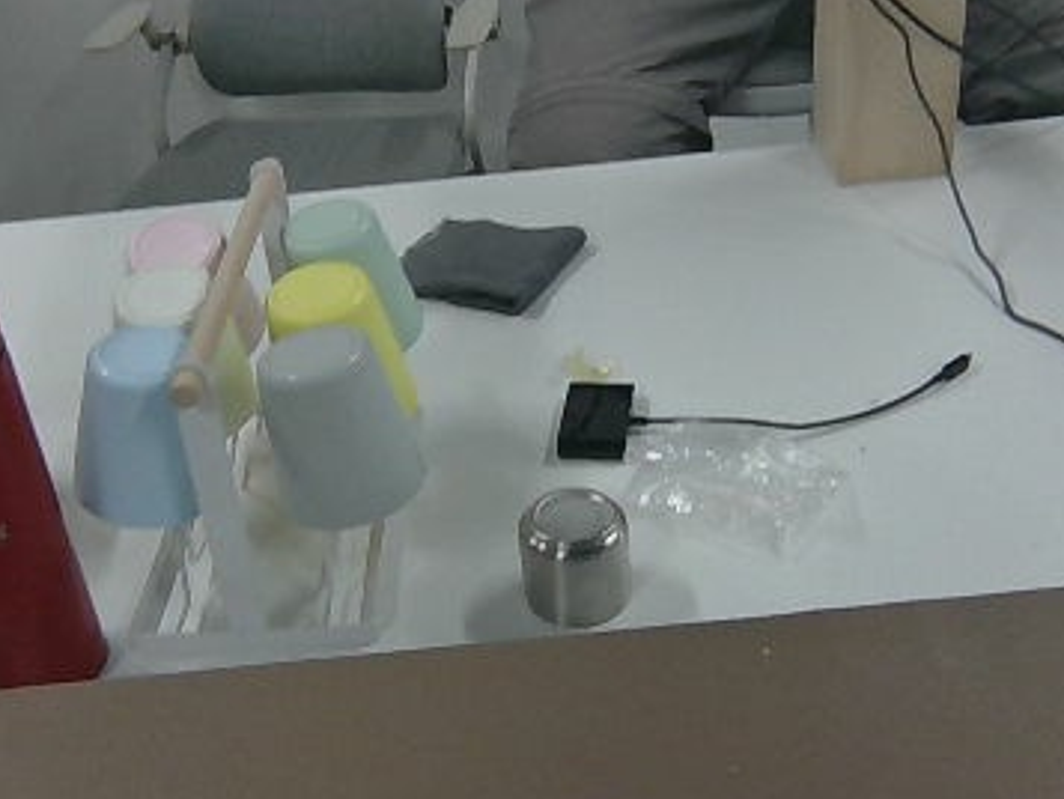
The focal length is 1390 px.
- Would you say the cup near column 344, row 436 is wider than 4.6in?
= no
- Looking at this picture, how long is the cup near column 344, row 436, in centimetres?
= 9.4
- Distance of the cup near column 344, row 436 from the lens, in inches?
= 24.6
